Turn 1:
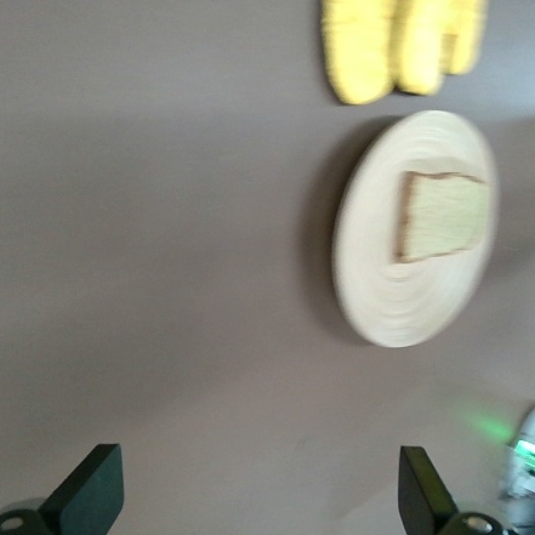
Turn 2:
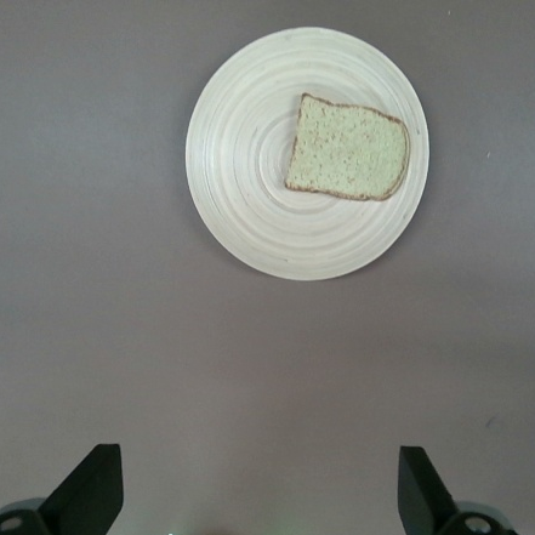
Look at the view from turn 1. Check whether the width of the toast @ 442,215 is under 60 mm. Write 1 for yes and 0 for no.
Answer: 0
